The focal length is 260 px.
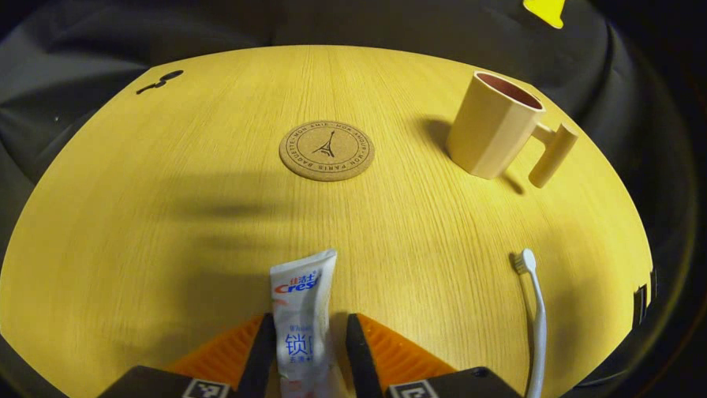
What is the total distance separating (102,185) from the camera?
18.2 cm

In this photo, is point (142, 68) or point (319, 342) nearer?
point (319, 342)

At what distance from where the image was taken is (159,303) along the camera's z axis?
13.0 cm

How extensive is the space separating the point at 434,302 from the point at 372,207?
10.4 centimetres

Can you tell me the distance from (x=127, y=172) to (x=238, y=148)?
14.0 cm

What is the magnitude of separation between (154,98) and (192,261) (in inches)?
14.48

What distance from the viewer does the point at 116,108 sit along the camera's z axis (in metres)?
0.281

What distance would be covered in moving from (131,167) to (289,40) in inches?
18.37

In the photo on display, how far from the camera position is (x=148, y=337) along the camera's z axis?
110 millimetres

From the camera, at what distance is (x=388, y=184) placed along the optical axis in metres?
0.241

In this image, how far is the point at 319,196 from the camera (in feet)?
0.721

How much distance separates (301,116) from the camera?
0.976 feet

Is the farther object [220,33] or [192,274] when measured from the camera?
[220,33]

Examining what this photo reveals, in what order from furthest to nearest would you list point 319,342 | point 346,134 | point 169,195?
point 346,134, point 169,195, point 319,342

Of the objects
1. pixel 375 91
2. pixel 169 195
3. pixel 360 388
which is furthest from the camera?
pixel 375 91

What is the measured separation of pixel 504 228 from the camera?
0.744 ft

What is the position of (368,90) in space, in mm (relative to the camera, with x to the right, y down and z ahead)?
(29, -194, 367)

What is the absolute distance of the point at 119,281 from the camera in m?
0.129

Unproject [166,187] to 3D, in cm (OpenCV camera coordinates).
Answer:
(-18.0, -1.6, 19.7)

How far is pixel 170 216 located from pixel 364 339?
0.628 ft

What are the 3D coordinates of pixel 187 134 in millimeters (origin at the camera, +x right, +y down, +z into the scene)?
(-197, -94, 250)

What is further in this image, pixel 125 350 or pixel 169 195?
pixel 169 195

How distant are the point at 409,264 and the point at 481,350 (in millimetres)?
104
